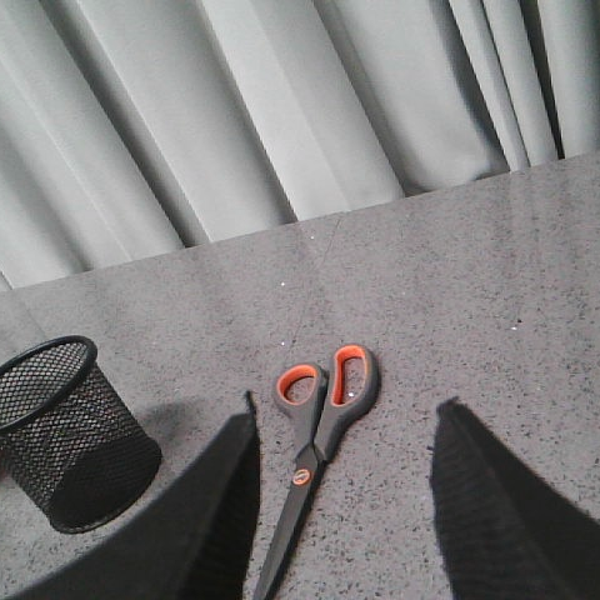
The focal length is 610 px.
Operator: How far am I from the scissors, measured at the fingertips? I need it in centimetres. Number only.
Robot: 28.8
